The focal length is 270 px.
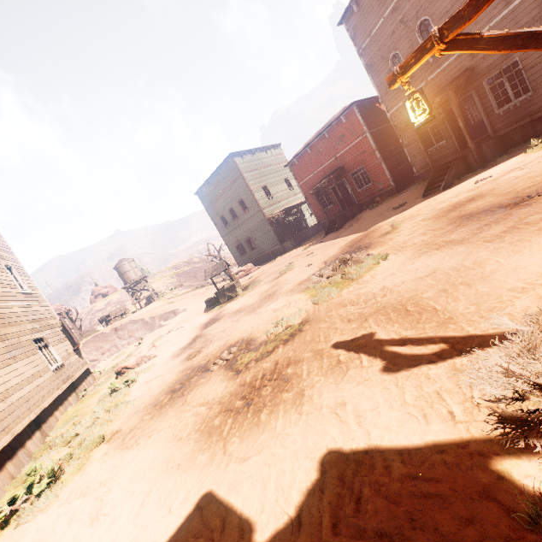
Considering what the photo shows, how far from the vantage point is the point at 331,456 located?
2.62m

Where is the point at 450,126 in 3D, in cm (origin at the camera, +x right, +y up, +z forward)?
(928, 747, 1420)

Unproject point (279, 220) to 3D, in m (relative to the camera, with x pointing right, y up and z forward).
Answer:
(0.94, 5.27, 28.83)

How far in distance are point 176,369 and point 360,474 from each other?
24.1ft

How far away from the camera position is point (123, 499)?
374 cm

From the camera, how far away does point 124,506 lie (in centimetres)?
360

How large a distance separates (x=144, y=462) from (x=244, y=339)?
12.2 feet

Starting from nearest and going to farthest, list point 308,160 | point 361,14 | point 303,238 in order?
point 361,14 < point 308,160 < point 303,238

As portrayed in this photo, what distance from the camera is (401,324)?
4131 mm

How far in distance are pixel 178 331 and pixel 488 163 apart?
17.8 metres

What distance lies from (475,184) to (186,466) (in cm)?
1238

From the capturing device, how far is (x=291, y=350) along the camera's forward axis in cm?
536

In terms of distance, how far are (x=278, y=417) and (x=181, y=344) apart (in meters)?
9.21

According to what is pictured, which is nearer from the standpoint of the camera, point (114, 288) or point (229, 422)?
point (229, 422)

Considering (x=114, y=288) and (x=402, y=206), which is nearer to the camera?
(x=402, y=206)

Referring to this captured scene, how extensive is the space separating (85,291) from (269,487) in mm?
86587

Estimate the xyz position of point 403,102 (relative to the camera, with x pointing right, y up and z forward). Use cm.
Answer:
(160, 204, 330)

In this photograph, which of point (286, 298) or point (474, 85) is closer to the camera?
point (286, 298)

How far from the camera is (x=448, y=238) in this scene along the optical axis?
6.45 m

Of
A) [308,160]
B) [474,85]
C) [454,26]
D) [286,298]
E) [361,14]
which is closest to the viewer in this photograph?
[454,26]

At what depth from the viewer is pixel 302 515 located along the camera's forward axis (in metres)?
2.25

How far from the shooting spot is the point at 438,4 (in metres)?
12.1

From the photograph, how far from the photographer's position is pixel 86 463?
547 cm
